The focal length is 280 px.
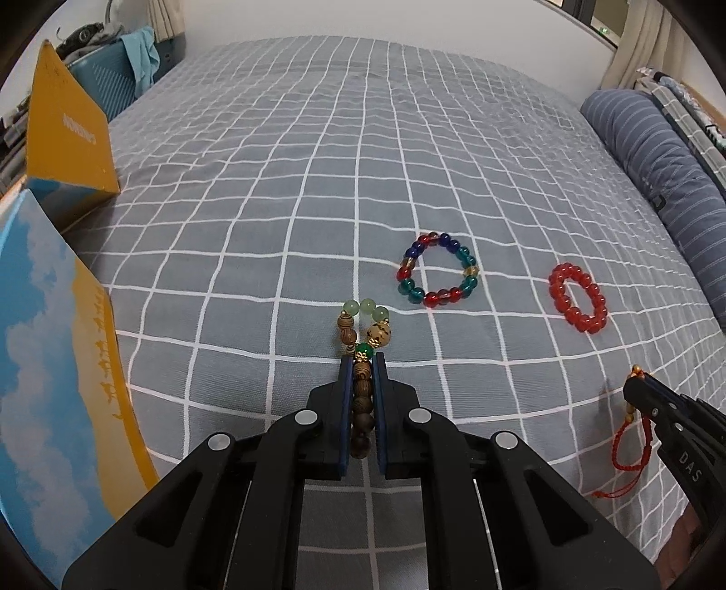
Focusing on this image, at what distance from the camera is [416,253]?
0.656 ft

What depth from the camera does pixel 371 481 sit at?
0.12 metres

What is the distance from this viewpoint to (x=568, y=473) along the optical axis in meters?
0.12

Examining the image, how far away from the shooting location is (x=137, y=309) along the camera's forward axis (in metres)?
0.15

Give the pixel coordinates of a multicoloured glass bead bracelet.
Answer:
(437, 267)

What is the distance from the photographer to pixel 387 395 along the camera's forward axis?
0.08 m

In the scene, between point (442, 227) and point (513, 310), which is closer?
point (513, 310)

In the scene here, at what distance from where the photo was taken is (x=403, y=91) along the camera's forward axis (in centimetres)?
45.6

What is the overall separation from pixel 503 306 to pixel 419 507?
0.479 feet

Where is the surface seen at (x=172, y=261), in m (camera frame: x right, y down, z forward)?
(-0.145, -0.028, 0.179)

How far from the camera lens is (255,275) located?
7.03 inches

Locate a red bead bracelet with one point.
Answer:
(577, 298)

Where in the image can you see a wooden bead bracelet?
[363,331]

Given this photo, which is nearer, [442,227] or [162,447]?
[162,447]

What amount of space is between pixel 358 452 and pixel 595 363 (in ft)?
0.66

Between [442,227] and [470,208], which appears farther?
[470,208]

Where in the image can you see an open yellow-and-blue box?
(54, 363)

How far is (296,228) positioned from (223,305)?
0.08m

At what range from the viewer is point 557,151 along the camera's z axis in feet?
1.39

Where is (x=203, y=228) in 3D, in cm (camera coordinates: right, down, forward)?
(-13.1, -5.8, 20.1)

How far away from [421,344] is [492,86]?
807 millimetres
